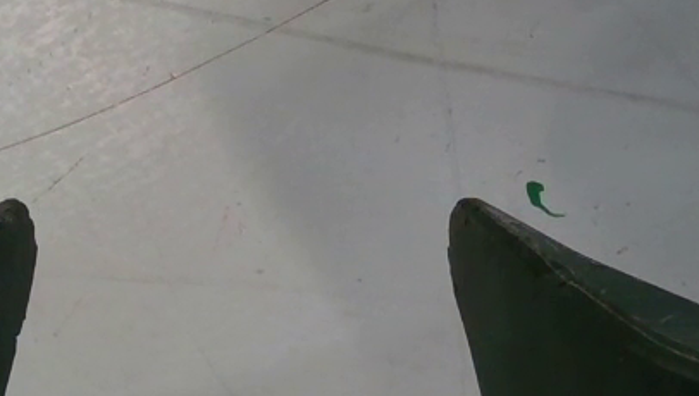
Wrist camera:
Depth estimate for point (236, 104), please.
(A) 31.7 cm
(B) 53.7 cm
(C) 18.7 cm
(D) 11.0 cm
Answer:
C
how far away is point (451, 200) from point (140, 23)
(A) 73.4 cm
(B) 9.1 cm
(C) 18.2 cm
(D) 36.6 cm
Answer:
B
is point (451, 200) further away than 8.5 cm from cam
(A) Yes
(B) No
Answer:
A
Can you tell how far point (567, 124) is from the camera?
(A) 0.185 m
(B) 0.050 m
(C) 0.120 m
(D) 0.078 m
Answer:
A
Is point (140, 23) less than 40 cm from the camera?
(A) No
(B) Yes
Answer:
B
